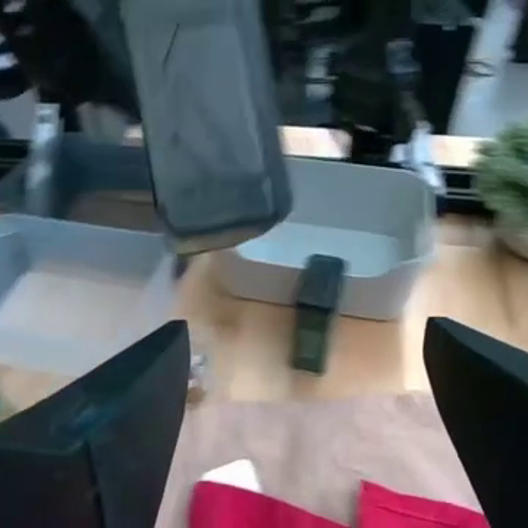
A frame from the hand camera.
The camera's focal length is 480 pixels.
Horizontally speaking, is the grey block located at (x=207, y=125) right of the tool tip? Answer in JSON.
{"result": false}
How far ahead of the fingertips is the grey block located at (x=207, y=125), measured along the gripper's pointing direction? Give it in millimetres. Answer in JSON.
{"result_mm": 12}
